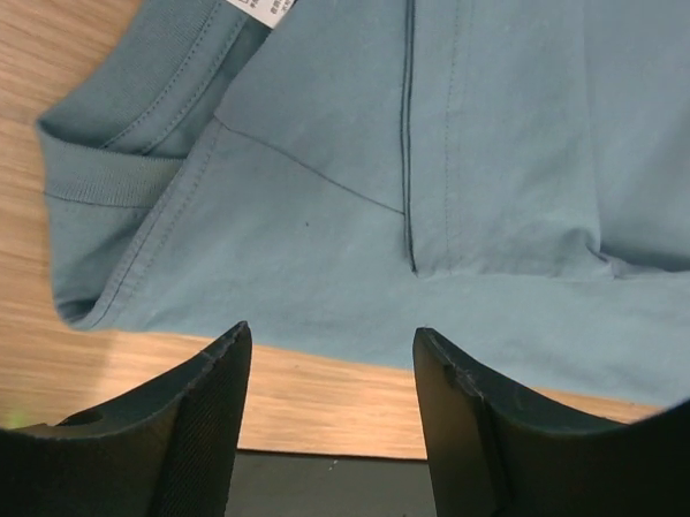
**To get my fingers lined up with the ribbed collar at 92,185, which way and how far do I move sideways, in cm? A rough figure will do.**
Left by 9cm.

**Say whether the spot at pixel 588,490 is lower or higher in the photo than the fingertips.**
Lower.

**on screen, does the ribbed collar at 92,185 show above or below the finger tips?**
Above.

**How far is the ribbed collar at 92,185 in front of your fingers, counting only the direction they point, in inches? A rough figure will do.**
2in.

